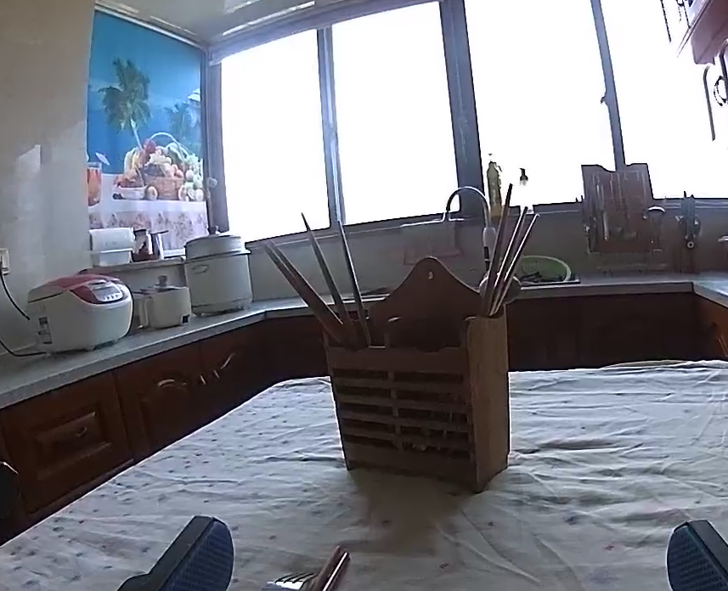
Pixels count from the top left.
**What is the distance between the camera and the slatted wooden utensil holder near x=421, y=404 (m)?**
approx. 0.41 metres

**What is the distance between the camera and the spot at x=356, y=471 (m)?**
approx. 0.46 metres

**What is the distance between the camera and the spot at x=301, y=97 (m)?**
approx. 2.57 metres

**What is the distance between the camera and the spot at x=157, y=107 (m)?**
approx. 2.34 metres

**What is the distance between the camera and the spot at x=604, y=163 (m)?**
approx. 2.05 metres

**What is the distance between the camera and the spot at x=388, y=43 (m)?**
approx. 2.39 metres

